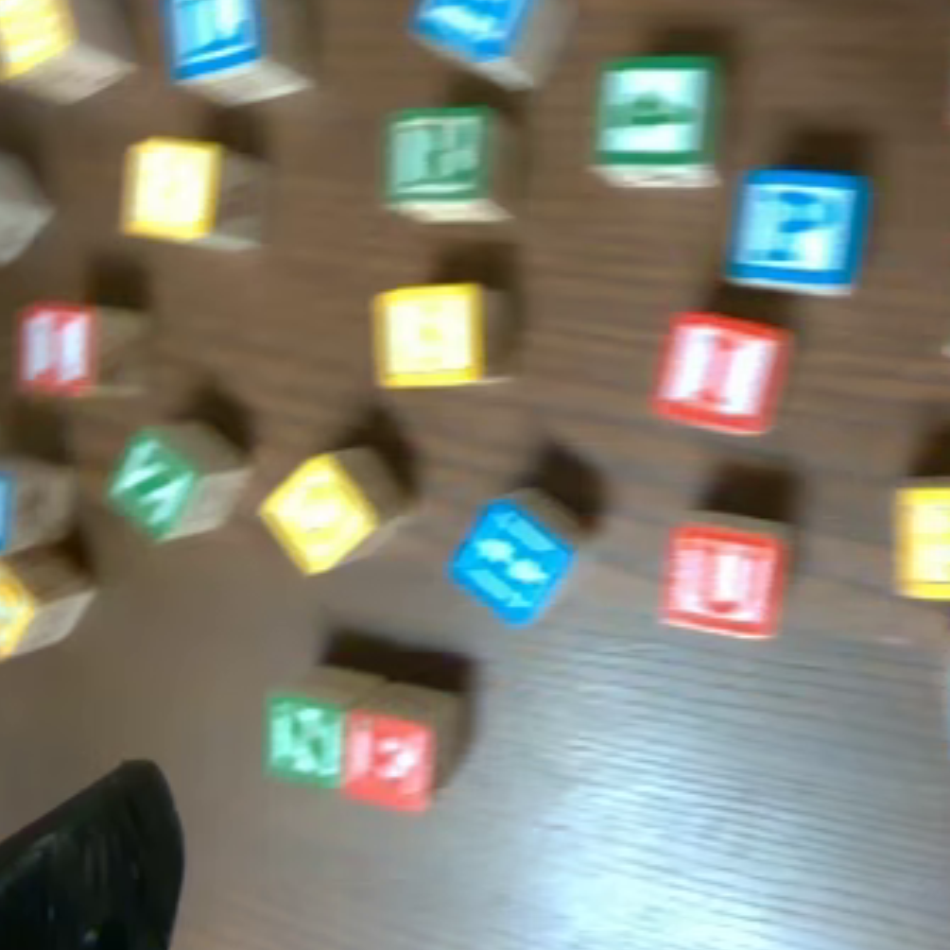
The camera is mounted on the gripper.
Q1. Hey, how wide's the blue-framed block at x=801, y=208?
A1. Approx. 0.036 m

Q2. At what distance from the camera does the blue-framed block at x=801, y=208 appear?
A2. Approx. 0.250 m

